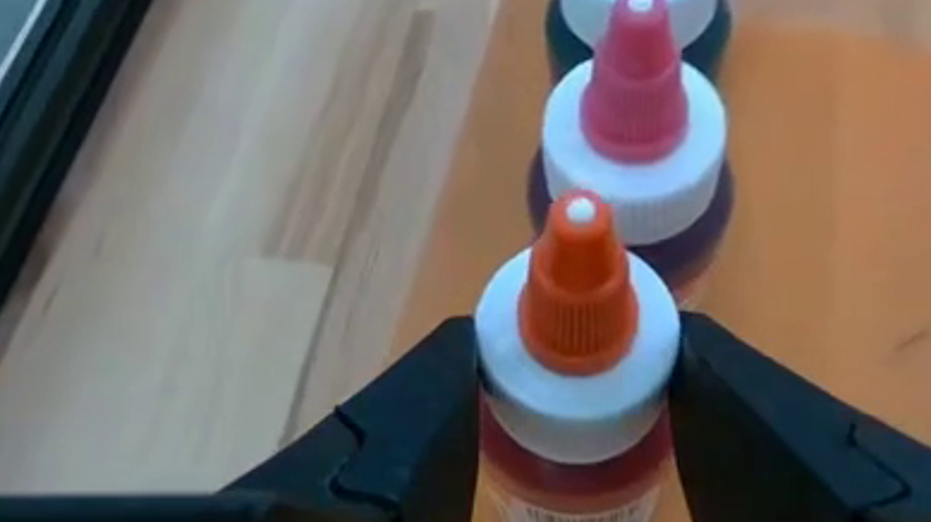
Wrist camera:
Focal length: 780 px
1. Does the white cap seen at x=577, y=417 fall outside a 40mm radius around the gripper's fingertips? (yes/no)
no
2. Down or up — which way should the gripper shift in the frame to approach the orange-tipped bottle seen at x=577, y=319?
up
